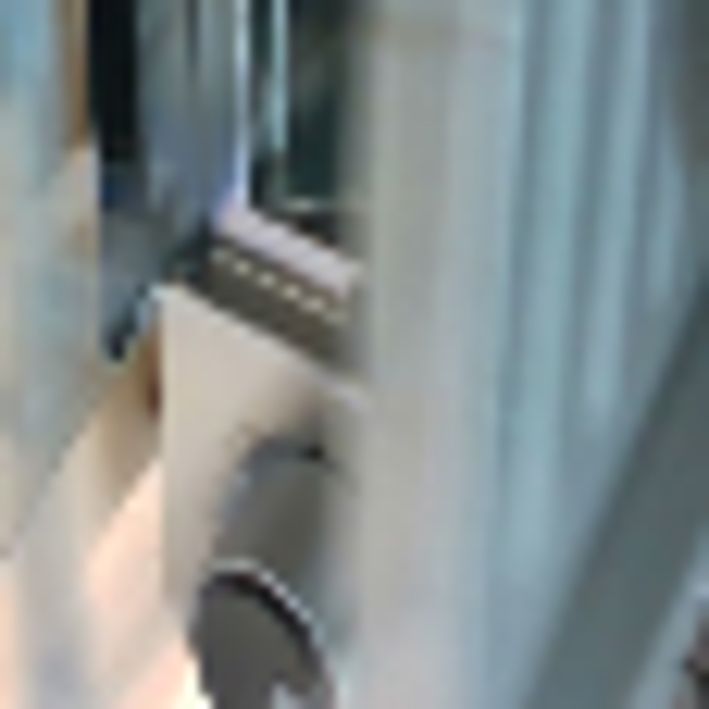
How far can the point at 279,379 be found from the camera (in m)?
0.258

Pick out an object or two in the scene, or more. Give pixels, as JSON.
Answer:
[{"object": "handle", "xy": [6, 80]}]

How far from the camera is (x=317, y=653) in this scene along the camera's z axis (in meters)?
0.247

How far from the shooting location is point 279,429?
0.261 metres

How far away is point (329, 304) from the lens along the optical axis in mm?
252

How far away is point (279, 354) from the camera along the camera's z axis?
255 mm
